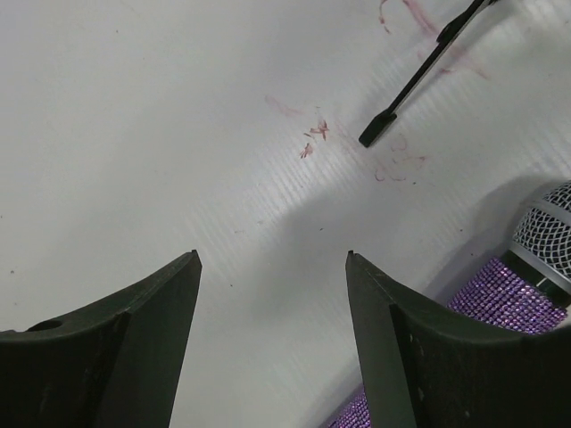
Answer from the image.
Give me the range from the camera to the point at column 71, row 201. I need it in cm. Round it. 26 cm from the camera.
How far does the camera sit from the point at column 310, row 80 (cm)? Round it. Depth: 21 cm.
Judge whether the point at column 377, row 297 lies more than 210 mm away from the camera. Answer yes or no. No
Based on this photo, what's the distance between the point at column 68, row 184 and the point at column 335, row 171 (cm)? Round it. 20 cm
